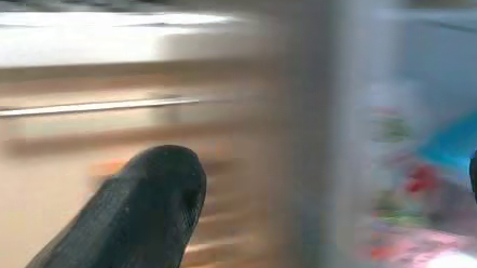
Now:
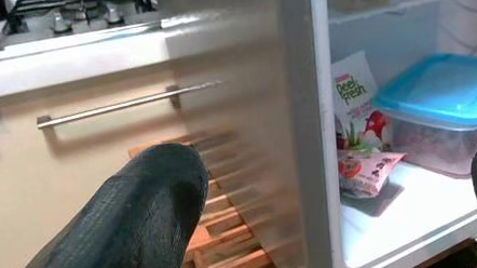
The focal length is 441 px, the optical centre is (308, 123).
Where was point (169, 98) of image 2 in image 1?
[163, 108]
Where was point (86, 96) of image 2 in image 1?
[58, 89]
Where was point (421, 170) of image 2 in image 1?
[476, 261]
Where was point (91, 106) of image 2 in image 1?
[62, 102]
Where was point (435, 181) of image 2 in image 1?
out of view
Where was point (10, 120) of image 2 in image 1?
out of view
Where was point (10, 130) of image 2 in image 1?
out of view
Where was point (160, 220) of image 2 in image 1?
on the gripper
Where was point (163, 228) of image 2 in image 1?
on the gripper
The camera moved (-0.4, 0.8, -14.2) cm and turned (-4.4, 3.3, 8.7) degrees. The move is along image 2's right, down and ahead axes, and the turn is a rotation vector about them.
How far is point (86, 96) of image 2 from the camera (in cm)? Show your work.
Same point in image 1: (58, 89)
Lens distortion: small
Corrected for the turn = (58, 89) rotated by (4.4, -3.3, -8.7) degrees = (17, 95)
Disparity in x = 17 - 86 = -69 px
Pixels from centre = 17 - 308 = -291 px
Depth = (focal length · move right - pixels from centre · move ahead) / disparity = (441 · (-0.4) - (-291) · (-14.2)) / (-69) = (-176.4 - 4132.2) / (-69) = -4308.6 / (-69) = 62.4 cm
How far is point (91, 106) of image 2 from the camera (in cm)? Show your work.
Same point in image 1: (62, 102)
Lens distortion: small
Corrected for the turn = (62, 102) rotated by (4.4, -3.3, -8.7) degrees = (24, 108)
Disparity in x = 24 - 91 = -67 px
Pixels from centre = 24 - 308 = -284 px
Depth = (focal length · move right - pixels from centre · move ahead) / disparity = (441 · (-0.4) - (-284) · (-14.2)) / (-67) = (-176.4 - 4032.8) / (-67) = -4209.2 / (-67) = 62.8 cm
